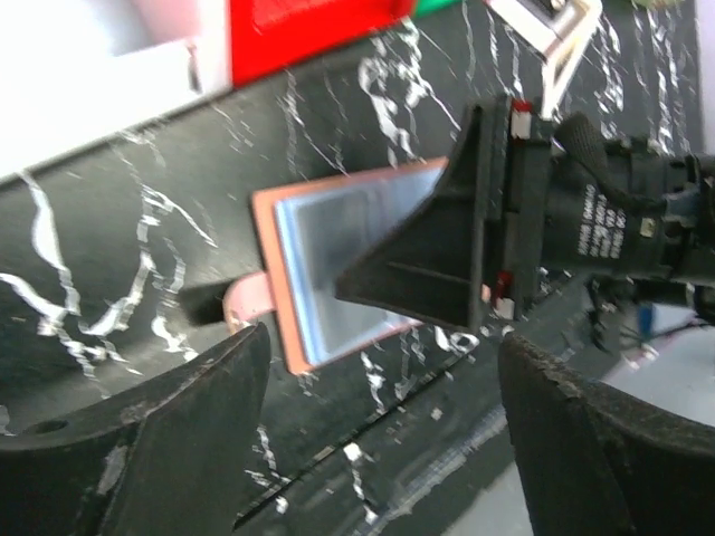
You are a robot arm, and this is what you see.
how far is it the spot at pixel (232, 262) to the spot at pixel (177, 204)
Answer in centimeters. 4.0 centimeters
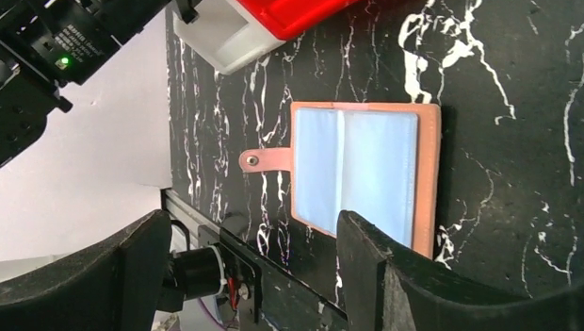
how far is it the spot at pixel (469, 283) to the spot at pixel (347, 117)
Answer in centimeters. 21.4 centimeters
